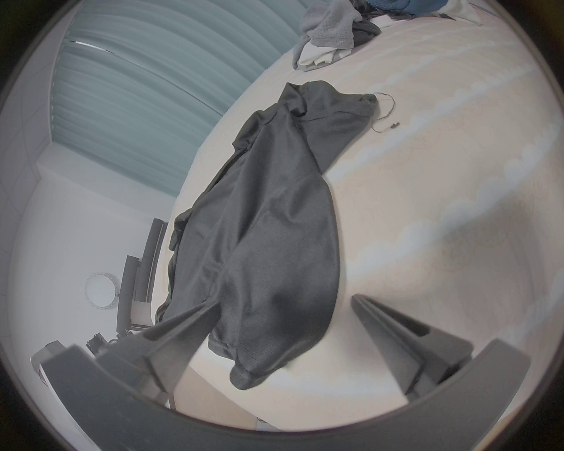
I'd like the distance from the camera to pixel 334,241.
Approximately 10.1 cm.

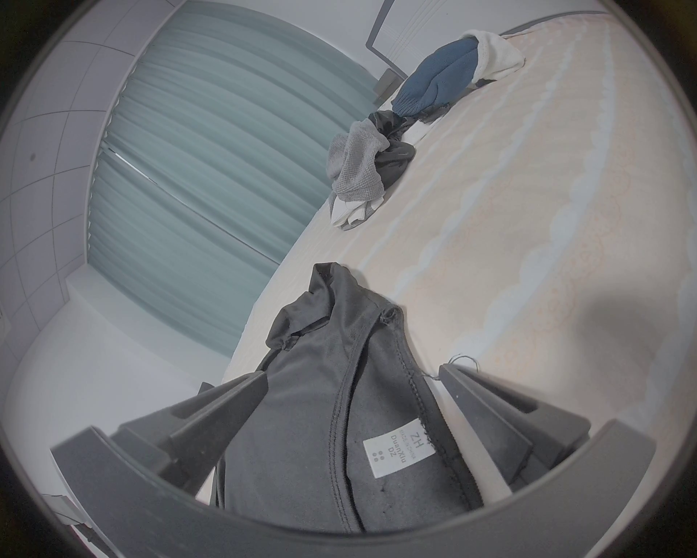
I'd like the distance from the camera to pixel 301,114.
Approximately 106.5 cm.

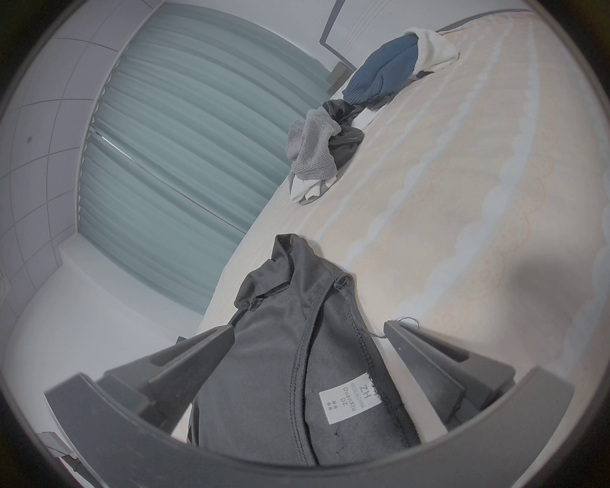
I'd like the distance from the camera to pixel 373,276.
Approximately 11.4 cm.

